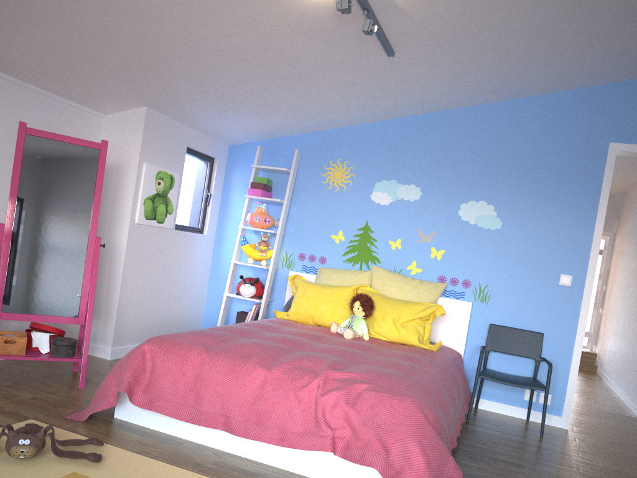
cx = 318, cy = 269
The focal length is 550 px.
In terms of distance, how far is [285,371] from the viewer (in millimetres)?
2632

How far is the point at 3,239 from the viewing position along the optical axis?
3.13 meters

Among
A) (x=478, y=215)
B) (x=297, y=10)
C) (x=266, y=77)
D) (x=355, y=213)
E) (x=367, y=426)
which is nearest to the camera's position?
(x=367, y=426)

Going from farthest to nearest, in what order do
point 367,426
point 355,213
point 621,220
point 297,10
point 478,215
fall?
point 621,220 → point 355,213 → point 478,215 → point 297,10 → point 367,426

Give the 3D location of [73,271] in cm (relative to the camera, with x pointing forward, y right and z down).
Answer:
(332, -148, 1)

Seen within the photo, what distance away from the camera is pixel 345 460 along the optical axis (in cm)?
244

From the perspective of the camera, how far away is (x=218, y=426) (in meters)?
2.58

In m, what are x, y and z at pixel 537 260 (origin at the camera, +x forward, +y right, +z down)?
(4.17, 1.66, -0.07)

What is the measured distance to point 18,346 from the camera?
312 centimetres

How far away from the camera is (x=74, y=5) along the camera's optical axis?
8.41ft

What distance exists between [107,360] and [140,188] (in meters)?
1.27

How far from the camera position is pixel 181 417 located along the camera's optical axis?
2629 millimetres

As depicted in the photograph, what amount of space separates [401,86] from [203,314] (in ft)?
8.83

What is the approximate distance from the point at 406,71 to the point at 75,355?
274 cm

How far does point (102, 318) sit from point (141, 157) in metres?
1.21

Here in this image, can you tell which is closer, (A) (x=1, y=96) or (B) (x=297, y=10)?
(B) (x=297, y=10)

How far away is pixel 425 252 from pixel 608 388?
199 inches

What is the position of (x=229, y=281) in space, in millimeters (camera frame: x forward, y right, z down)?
(4743, -763, 106)

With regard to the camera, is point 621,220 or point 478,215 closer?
point 478,215

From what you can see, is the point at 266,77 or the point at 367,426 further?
the point at 266,77

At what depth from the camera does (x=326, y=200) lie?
15.6ft

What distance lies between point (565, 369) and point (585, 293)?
1.91ft

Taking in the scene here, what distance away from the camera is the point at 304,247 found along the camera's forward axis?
4807mm
